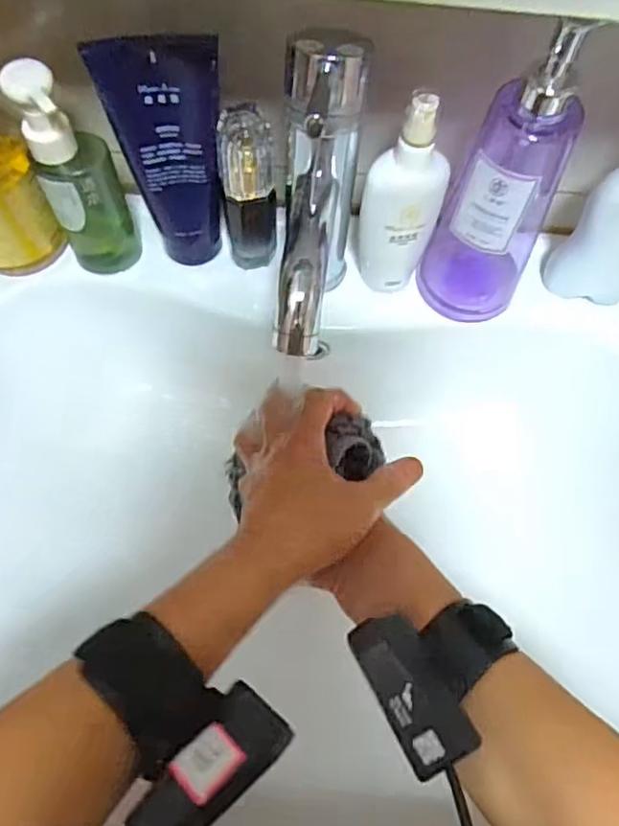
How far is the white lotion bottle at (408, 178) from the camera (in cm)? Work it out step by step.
Edge pixels: (437, 94), (371, 289)
Real span ≈ 14.0 cm
Span in pixels = √((437 - 371)² + (289 - 94)²) = 206 px
Focal length ≈ 610 px
Distance from the camera = focal length · real span / span in pixels = 610 · 14.0 / 206 = 41.5 cm
